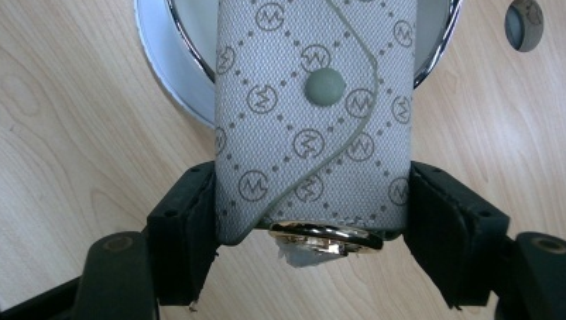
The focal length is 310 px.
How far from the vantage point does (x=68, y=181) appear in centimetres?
18.4

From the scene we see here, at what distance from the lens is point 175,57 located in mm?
183

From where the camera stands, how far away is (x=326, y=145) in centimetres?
8.1

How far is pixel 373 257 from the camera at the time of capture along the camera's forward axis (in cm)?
25.3

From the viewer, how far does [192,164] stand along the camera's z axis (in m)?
0.204

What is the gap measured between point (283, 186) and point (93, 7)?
0.580 feet

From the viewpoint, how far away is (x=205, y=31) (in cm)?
14.0

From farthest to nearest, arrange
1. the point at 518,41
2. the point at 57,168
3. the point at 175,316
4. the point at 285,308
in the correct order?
the point at 518,41 → the point at 285,308 → the point at 175,316 → the point at 57,168

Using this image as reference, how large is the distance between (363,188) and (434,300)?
257 mm

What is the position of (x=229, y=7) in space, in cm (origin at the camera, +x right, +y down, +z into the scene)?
(-1.4, -4.1, 8.2)

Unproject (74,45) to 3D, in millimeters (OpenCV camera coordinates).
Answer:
(-122, -67, 179)

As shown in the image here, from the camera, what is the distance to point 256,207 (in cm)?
8.3

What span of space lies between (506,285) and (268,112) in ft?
0.219

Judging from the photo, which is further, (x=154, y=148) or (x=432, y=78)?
(x=432, y=78)

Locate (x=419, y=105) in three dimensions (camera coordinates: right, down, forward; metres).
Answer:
(0.113, -0.046, 0.252)

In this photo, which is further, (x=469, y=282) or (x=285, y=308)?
(x=285, y=308)

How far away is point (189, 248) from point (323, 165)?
39 mm

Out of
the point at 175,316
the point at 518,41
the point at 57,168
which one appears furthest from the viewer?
the point at 518,41

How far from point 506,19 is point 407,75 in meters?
0.271

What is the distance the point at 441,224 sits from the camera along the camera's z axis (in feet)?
0.244

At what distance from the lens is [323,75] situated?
0.080 m

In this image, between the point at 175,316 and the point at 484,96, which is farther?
the point at 484,96

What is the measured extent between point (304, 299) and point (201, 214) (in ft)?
0.631
